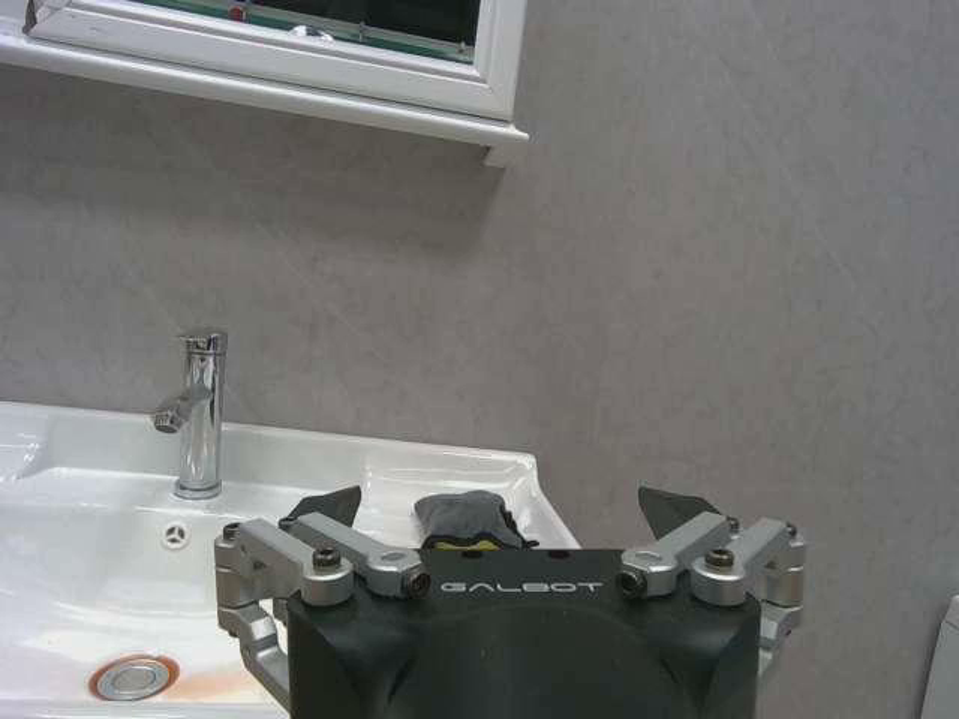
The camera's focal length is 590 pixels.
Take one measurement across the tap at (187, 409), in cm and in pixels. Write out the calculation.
Real span: about 19.1 cm
Opposite edges: (184, 498), (191, 332)
Span in the image = sqrt((191 - 184)^2 + (498 - 332)^2) = 166 px
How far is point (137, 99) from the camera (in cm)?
67.7
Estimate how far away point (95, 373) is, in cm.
70.6
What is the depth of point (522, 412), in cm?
78.0
